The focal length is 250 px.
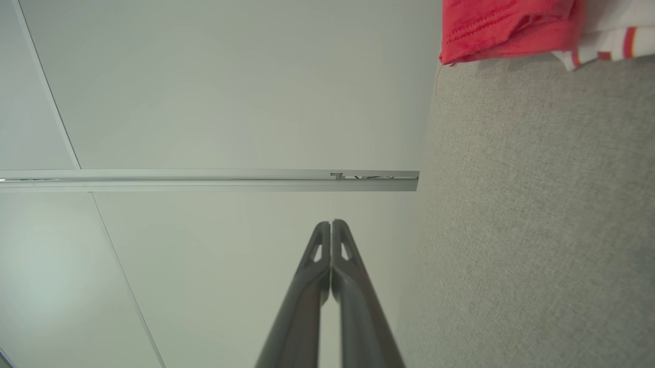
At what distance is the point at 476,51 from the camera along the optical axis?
0.585 ft

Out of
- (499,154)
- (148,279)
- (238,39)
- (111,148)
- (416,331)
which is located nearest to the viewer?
(499,154)

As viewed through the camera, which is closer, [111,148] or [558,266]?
[558,266]

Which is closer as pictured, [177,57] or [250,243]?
[177,57]

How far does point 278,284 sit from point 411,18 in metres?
0.878

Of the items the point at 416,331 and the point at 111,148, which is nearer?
the point at 416,331

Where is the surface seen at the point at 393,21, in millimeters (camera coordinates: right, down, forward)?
(158, -431, 589)

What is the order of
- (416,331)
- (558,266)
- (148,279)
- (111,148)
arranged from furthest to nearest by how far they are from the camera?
(148,279) > (111,148) > (416,331) > (558,266)

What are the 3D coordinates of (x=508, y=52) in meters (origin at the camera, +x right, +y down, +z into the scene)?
(0.119, -0.099, 0.161)

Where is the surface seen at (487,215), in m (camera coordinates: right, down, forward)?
(0.133, 0.010, 0.207)

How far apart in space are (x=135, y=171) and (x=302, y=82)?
0.575 meters

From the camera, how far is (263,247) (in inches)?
33.29

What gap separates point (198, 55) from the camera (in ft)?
2.082

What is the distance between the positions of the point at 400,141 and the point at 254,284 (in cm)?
68.8

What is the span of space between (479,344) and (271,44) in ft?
2.330

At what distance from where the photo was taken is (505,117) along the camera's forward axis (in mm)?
194

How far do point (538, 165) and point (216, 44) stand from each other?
2.378 feet

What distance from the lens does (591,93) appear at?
13.1 centimetres

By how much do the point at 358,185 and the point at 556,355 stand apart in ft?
2.049

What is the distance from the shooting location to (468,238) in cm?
23.2

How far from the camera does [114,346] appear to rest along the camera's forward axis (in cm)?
105.5

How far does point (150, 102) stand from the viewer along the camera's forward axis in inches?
26.89

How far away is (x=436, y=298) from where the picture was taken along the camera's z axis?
0.960 feet
